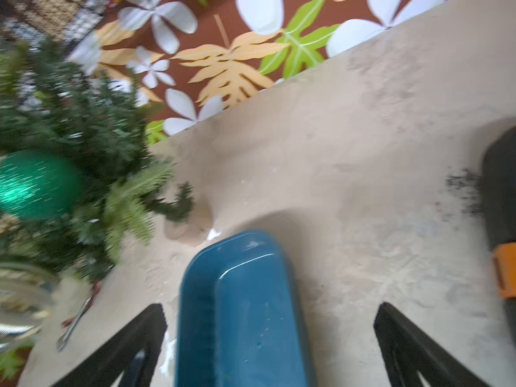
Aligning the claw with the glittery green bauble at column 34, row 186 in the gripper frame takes 8.7 inches left and 0.1 inches up.
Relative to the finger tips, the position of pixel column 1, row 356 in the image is lower.
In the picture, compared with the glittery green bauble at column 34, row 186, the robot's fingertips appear lower.
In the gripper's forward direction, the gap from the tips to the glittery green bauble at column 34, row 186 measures 4.7 inches.
